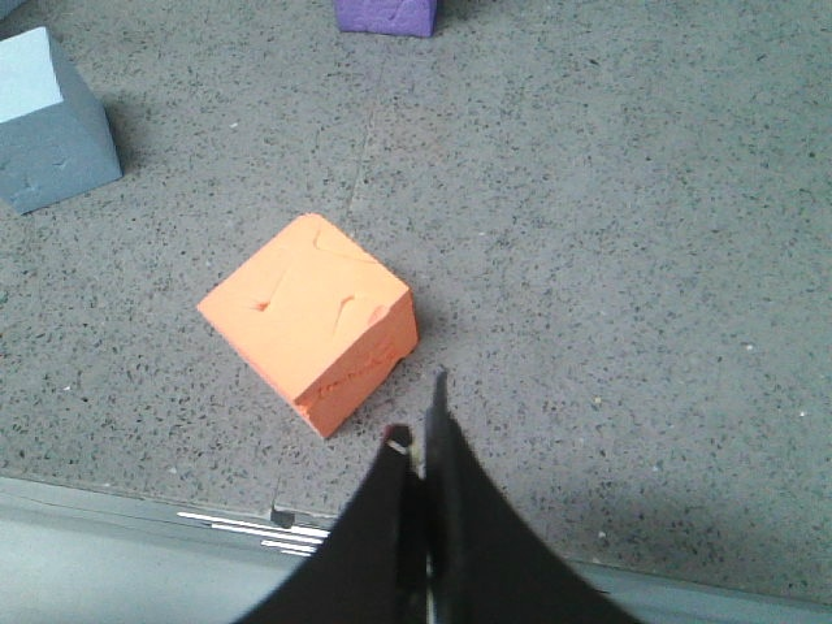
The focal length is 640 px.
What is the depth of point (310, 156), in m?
0.361
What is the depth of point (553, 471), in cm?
27.5
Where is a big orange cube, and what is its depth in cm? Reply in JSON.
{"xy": [313, 311], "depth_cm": 25.0}
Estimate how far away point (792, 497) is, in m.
0.264
